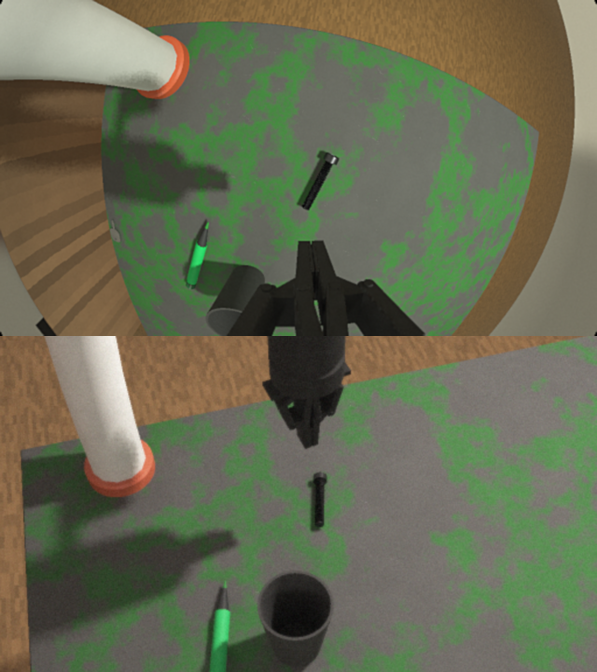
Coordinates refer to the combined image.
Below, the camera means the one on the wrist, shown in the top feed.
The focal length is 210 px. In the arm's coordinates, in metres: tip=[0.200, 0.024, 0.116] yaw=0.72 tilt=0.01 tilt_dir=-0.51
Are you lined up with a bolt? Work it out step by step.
Bolt: at (320, 179)
Where the gripper would land: (301, 187)
Gap right in the picture ≈ 0.022 m
Gap up in the picture ≈ 0.014 m
Picture right, in the arm's axes = (cos(yaw), sin(yaw)) = (cos(0.72), sin(0.72)) = (0.752, 0.659)
Picture up, in the arm's axes = (-sin(yaw), cos(yaw)) = (-0.659, 0.752)
Move = gap right × picture right + gap up × picture up = 0.022 × (0.752, 0.659) + 0.014 × (-0.659, 0.752) = (0.007, 0.025) m
Goal = tip + move = (0.200, 0.024) + (0.007, 0.025) = (0.207, 0.049) m
Length of the move = √(0.007² + 0.025²) = 0.026 m
Lined up (within 0.02 m)? 0.026 ≥ 0.02, so no
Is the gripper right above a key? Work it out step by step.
Key: at (115, 233)
Where the gripper would land: (301, 187)
Gap right in the picture ≈ -0.351 m
Gap up in the picture ≈ -0.101 m
Picture right, in the arm's axes = (cos(yaw), sin(yaw)) = (cos(0.72), sin(0.72)) = (0.752, 0.659)
Picture up, in the arm's axes = (-sin(yaw), cos(yaw)) = (-0.659, 0.752)
Move = gap right × picture right + gap up × picture up = -0.351 × (0.752, 0.659) + (-0.101) × (-0.659, 0.752) = (-0.197, -0.307) m
Goal = tip + move = (0.200, 0.024) + (-0.197, -0.307) = (0.003, -0.283) m
Length of the move = √((-0.197)² + (-0.307)²) = 0.365 m
Lined up (within 0.02 m)? 0.365 ≥ 0.02, so no
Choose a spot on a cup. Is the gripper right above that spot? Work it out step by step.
Cup: at (233, 297)
Where the gripper would land: (301, 187)
Gap right in the picture ≈ -0.084 m
Gap up in the picture ≈ -0.118 m
Picture right, in the arm's axes = (cos(yaw), sin(yaw)) = (cos(0.72), sin(0.72)) = (0.752, 0.659)
Picture up, in the arm's axes = (-sin(yaw), cos(yaw)) = (-0.659, 0.752)
Move = gap right × picture right + gap up × picture up = -0.084 × (0.752, 0.659) + (-0.118) × (-0.659, 0.752) = (0.015, -0.144) m
Goal = tip + move = (0.200, 0.024) + (0.015, -0.144) = (0.215, -0.120) m
Length of the move = √(0.015² + (-0.144)²) = 0.145 m
Lined up (within 0.02 m)? 0.145 ≥ 0.02, so no
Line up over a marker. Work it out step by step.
Marker: at (197, 259)
Where the gripper would land: (301, 187)
Gap right in the picture ≈ -0.156 m
Gap up in the picture ≈ -0.112 m
Picture right, in the arm's axes = (cos(yaw), sin(yaw)) = (cos(0.72), sin(0.72)) = (0.752, 0.659)
Picture up, in the arm's axes = (-sin(yaw), cos(yaw)) = (-0.659, 0.752)
Move = gap right × picture right + gap up × picture up = -0.156 × (0.752, 0.659) + (-0.112) × (-0.659, 0.752) = (-0.044, -0.187) m
Goal = tip + move = (0.200, 0.024) + (-0.044, -0.187) = (0.156, -0.163) m
Length of the move = √((-0.044)² + (-0.187)²) = 0.192 m
Lined up to begin with (within 0.02 m)? 0.192 ≥ 0.02, so no
